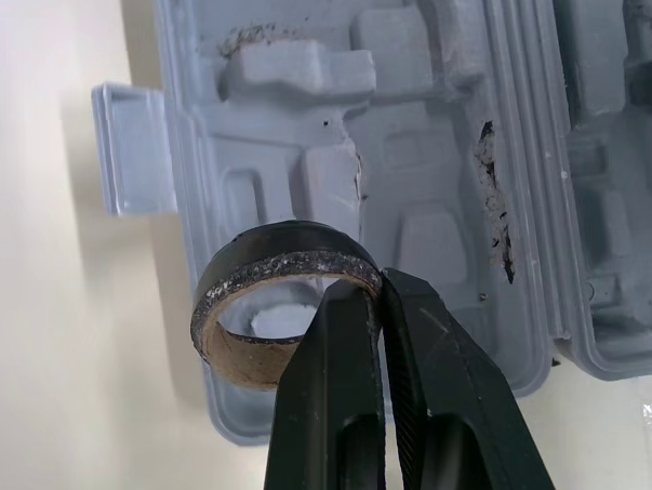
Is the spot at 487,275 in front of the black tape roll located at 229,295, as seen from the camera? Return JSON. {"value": false}
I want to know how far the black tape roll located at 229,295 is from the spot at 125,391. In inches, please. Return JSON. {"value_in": 4.1}
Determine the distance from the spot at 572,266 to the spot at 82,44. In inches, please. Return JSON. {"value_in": 7.5}
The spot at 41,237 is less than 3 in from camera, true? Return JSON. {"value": false}
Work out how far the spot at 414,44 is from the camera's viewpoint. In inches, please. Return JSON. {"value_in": 5.9}
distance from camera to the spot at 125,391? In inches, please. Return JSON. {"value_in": 6.2}
